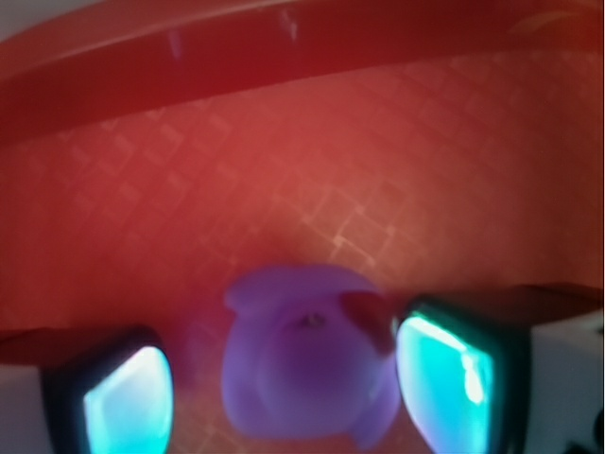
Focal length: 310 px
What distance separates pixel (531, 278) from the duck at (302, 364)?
5.5 cm.
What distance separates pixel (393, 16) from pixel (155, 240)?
7.4 cm.
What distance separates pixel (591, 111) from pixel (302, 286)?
8.6 cm.
